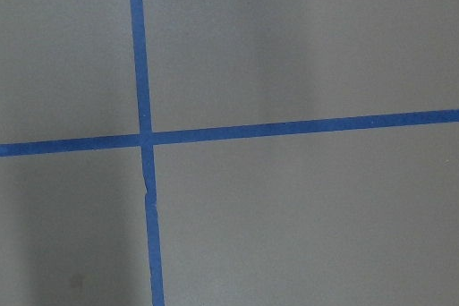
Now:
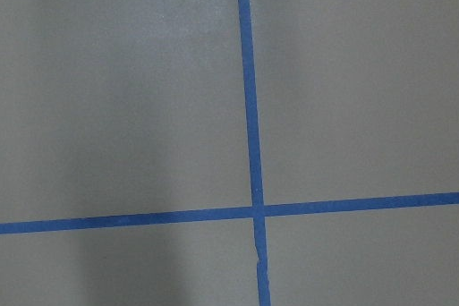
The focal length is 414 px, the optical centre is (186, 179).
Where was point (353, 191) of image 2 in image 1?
[246, 117]
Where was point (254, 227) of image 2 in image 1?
[142, 156]
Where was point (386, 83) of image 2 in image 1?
[281, 1]
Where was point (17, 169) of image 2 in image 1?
out of view
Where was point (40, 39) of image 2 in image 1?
out of view
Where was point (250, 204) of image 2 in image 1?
[137, 131]
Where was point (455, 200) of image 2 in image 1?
[351, 126]
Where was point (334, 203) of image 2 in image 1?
[225, 130]
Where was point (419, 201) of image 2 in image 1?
[313, 128]
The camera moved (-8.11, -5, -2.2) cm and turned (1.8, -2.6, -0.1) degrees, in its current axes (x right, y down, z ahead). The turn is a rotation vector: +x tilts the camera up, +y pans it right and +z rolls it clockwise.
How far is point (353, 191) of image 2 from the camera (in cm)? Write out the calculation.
Same point in image 1: (246, 117)
Lens distortion: small
Corrected for the turn = (246, 117) rotated by (-1.8, 2.6, 0.1) degrees = (265, 130)
Disparity in x = 265 - 353 = -88 px
Pixels from centre = 265 - 186 = 79 px
Depth = (focal length * move right - pixels from centre * move ahead) / disparity = (414 * (-8.11) - 79 * (-2.2)) / (-88) = (-3357.54 - (-173.8)) / (-88) = -3183.74 / (-88) = 36.2 cm
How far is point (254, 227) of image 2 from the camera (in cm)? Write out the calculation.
Same point in image 1: (142, 156)
Lens distortion: small
Corrected for the turn = (142, 156) rotated by (-1.8, 2.6, 0.1) degrees = (161, 169)
Disparity in x = 161 - 254 = -93 px
Pixels from centre = 161 - 186 = -25 px
Depth = (focal length * move right - pixels from centre * move ahead) / disparity = (414 * (-8.11) - (-25) * (-2.2)) / (-93) = (-3357.54 - 55) / (-93) = -3412.54 / (-93) = 36.7 cm
